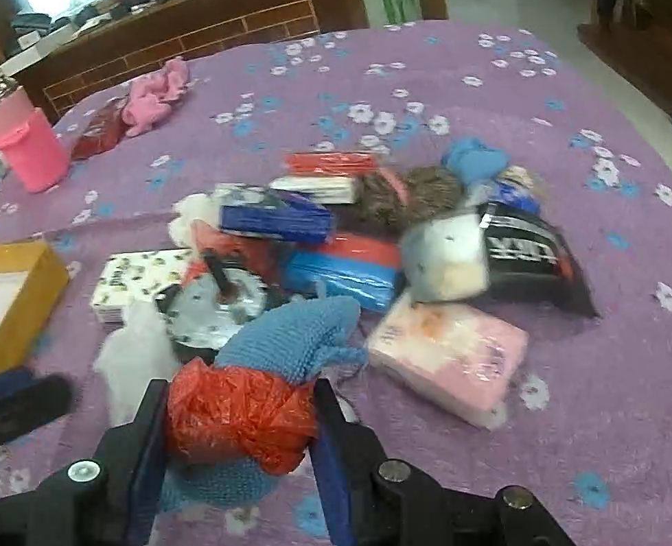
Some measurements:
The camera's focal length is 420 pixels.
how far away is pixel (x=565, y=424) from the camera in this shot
0.184 m
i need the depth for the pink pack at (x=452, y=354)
0.201 m
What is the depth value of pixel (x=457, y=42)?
0.517 m
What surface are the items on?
They are on a table covered with a purple floral cloth.
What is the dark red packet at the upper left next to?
A pink soft item
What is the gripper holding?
It is holding a blue knitted item with a red plastic-like wrap around its middle.
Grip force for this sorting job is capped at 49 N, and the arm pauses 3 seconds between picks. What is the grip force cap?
The grip force is capped at 49 N.
